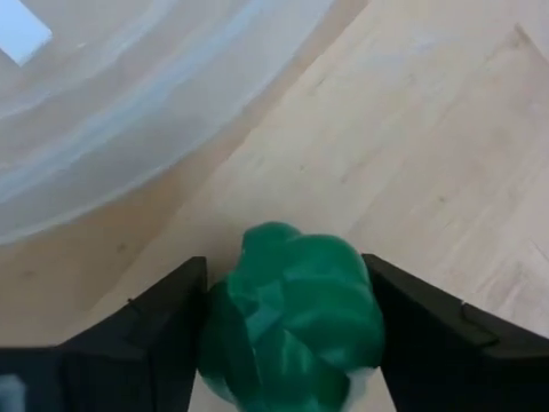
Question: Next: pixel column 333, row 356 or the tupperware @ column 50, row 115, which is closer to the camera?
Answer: Pixel column 333, row 356

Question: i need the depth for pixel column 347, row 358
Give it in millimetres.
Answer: 84 millimetres

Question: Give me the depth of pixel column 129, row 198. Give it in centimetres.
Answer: 11.4 centimetres

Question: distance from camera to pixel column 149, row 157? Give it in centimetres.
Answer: 11.7 centimetres

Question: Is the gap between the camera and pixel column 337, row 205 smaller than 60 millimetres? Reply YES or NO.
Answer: NO

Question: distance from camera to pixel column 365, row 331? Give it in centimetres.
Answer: 8.6 centimetres

